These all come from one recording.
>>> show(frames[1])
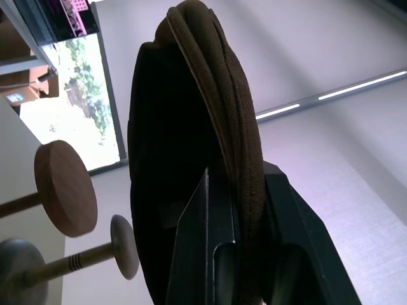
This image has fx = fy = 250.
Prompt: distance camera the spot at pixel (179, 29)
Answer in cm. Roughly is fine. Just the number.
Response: 8

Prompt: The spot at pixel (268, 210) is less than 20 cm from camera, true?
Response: yep

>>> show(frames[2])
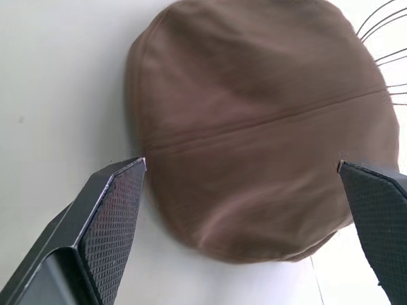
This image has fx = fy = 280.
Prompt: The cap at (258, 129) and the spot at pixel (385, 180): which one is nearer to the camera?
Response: spot at pixel (385, 180)

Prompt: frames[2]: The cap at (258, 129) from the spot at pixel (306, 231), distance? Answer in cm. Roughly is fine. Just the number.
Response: 8

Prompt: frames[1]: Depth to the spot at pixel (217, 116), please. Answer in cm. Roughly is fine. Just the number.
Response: 7

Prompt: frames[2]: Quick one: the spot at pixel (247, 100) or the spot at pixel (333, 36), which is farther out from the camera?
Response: spot at pixel (333, 36)

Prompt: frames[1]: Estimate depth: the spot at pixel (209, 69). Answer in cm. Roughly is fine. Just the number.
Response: 8

